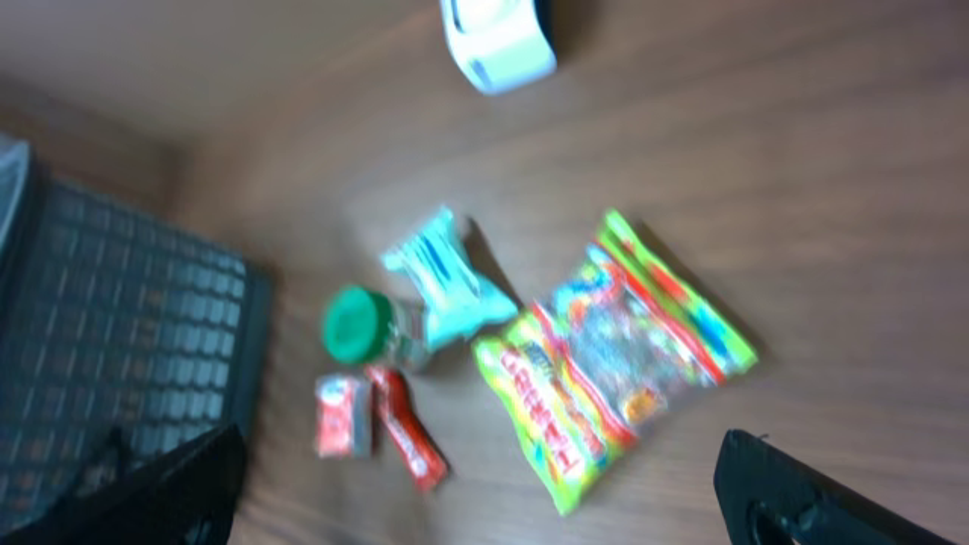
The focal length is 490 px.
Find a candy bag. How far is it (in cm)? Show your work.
Pixel: (624, 342)
Endpoints: (520, 446), (685, 283)
Span in the image = √((685 − 520)² + (446 − 283)²) = 232 px
Real span ≈ 17.5 cm
Depth = focal length × real span ÷ span in the image = 490 × 17.5 ÷ 232 = 37.0 cm
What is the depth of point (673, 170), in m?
0.379
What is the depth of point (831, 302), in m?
0.302
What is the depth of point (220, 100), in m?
0.810
